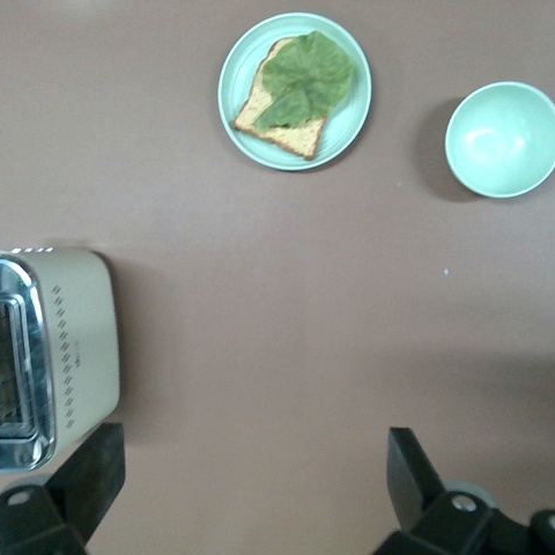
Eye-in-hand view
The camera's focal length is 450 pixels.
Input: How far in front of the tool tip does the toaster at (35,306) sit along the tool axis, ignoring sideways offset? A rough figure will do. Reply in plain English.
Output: In the pointing direction, the distance still to close between the jaws and the toaster at (35,306) is 0.32 metres.
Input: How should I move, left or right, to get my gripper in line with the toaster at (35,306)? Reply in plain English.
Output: Aligning the TCP with the toaster at (35,306) requires a shift to the left.
